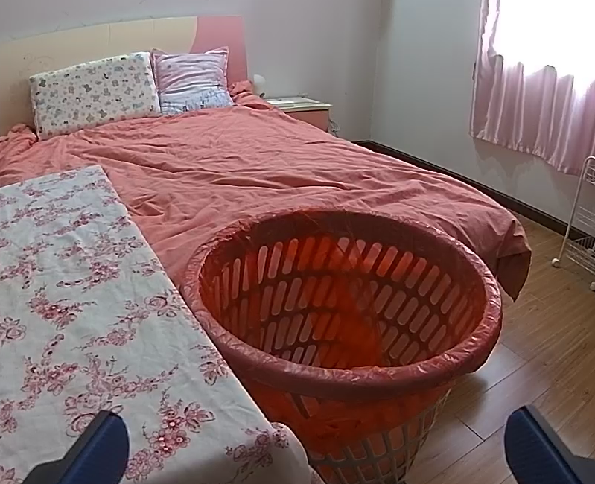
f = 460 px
<question>Please tell me the depth of the basket at (348, 304) as seen from the camera. Give it in meters.</question>
<answer>Estimated at 0.54 metres.</answer>
<question>What is the depth value of point (255, 106)? Give it in meters.</question>
<answer>About 2.41 metres.</answer>
<question>Okay, the bed at (284, 170) versus point (7, 228): which one's closer to the camera?</question>
<answer>Looks like point (7, 228).</answer>
<question>i need the depth for point (545, 16)
Give it in meters.</question>
<answer>Estimated at 2.04 metres.</answer>
<question>Give me the depth of point (570, 284). Give it in meters.</question>
<answer>About 1.80 metres.</answer>
<question>does point (423, 325) sit further than 0.3 metres away from the lens
Yes or no?</question>
<answer>yes</answer>
<question>What's the depth of point (1, 175) in this frame? Give it in meters.</question>
<answer>1.55 metres, roughly.</answer>
<question>What's the distance from my viewpoint to point (259, 16)? Give it in meters.</question>
<answer>It's roughly 2.72 metres from the lens.</answer>
